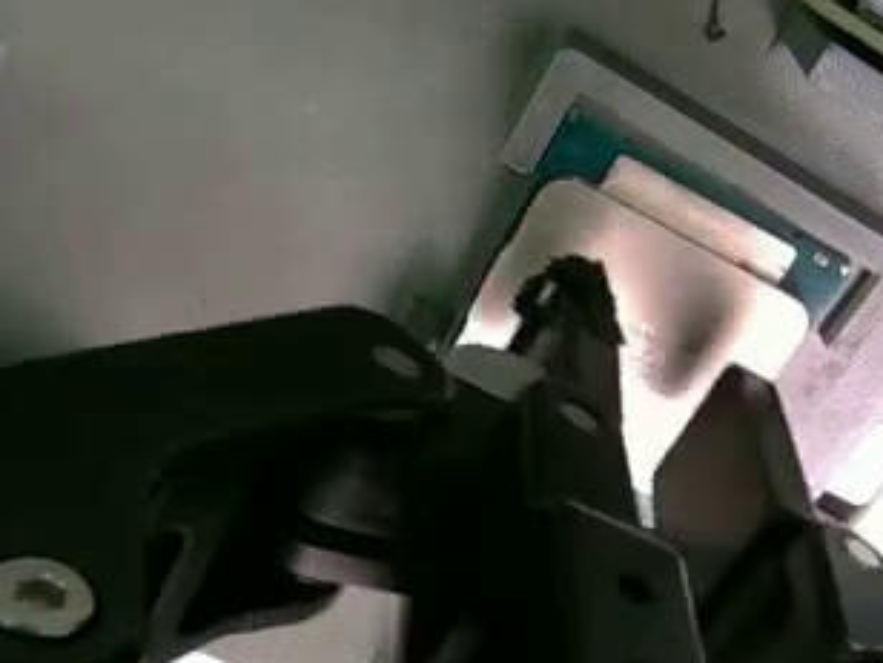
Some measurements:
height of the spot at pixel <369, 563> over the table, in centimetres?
7.7
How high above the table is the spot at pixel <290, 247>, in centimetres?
0.0
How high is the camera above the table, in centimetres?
16.2
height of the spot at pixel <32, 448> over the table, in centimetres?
9.4
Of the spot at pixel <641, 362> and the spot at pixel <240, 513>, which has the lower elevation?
spot at pixel <641, 362>
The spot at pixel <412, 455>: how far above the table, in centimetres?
7.3
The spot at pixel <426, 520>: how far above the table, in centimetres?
7.5
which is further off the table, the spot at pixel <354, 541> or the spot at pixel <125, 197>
spot at pixel <354, 541>
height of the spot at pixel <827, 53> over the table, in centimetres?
2.7
